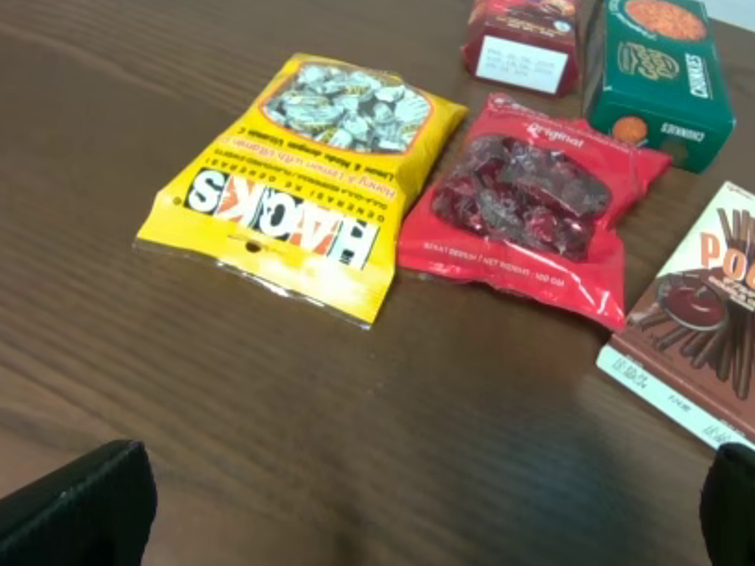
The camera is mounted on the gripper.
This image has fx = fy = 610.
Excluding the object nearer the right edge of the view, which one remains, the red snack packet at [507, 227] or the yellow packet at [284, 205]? the yellow packet
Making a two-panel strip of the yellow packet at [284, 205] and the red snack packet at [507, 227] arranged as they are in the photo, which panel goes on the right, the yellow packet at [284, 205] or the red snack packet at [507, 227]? the red snack packet
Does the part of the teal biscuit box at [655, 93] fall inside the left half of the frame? no
